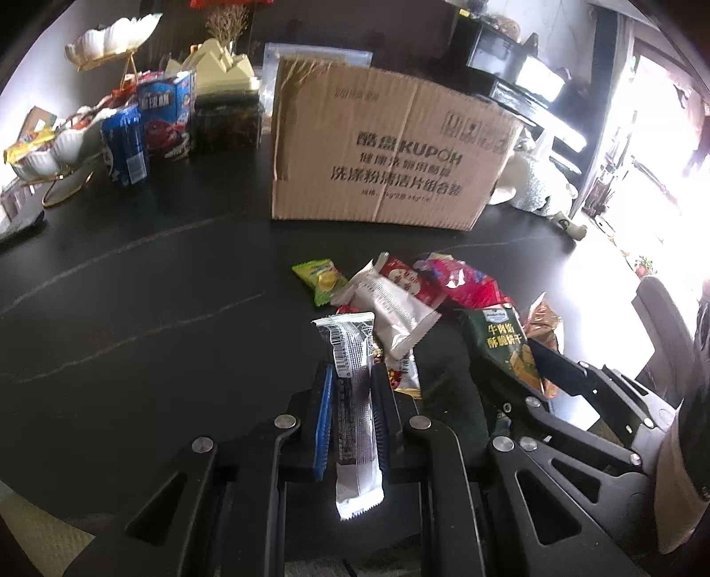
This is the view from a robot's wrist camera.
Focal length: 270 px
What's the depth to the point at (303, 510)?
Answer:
11.5 centimetres
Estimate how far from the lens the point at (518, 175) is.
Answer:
37.0 centimetres
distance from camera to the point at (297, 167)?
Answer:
19.9 centimetres
